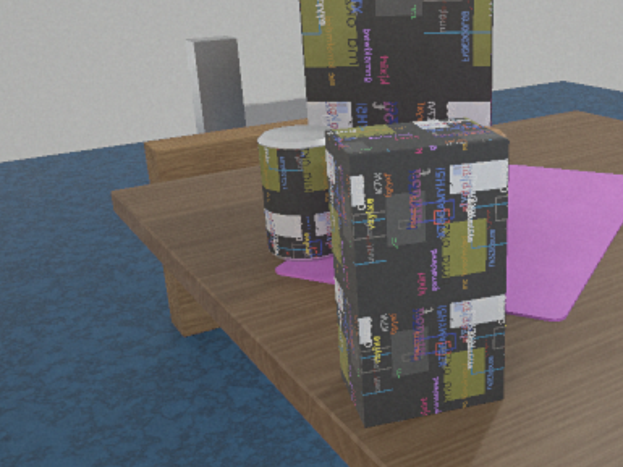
Q: From where the camera stands, is the can at (296,193) or the box at (395,7) closer?
A: the can
Q: Figure out whether the spot at (486,118) or the spot at (394,281) is nearer the camera.
A: the spot at (394,281)
Q: Which lies at a shorter distance from the camera: the spot at (376,105) or the spot at (415,366)?
A: the spot at (415,366)
Q: How far from the camera would you say the spot at (455,265) is? Answer in metres.
A: 0.430 meters
Q: Which lies at a shorter distance from the camera: the spot at (442,71) or the spot at (335,336)?
A: the spot at (335,336)
